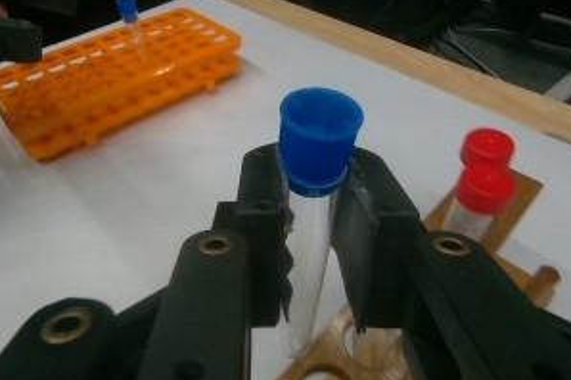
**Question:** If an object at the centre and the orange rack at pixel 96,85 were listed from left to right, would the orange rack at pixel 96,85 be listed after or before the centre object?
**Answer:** before

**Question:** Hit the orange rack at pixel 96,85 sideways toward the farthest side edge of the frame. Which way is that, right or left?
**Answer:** right

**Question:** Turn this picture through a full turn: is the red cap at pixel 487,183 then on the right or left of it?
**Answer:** right

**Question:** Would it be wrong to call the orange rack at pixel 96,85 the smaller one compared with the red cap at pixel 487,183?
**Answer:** yes

